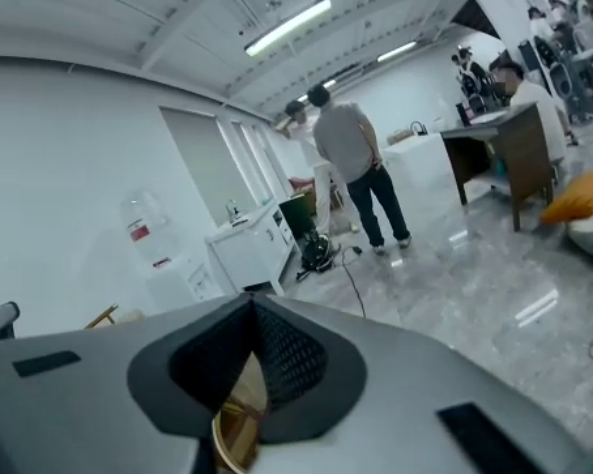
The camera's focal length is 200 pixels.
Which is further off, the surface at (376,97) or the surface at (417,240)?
surface at (376,97)
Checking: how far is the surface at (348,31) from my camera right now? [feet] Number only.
8.6
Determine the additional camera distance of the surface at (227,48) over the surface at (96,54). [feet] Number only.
3.9
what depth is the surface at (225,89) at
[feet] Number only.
9.7
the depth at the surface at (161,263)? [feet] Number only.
3.4
